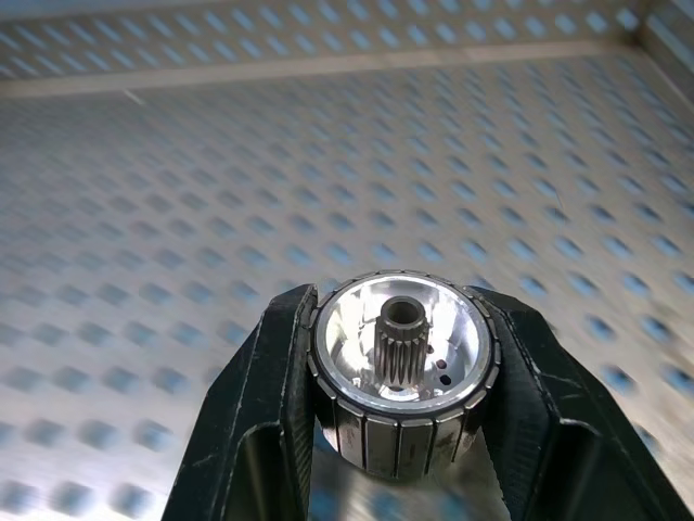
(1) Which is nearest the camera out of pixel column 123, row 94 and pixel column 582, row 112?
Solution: pixel column 582, row 112
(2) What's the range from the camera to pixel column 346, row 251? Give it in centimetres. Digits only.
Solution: 15.1
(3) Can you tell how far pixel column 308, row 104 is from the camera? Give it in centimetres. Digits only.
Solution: 21.2
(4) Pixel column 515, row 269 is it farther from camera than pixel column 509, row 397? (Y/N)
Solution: Y
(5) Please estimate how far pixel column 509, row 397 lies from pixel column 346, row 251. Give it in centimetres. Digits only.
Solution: 8.7
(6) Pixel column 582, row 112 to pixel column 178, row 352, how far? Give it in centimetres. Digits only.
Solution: 19.3
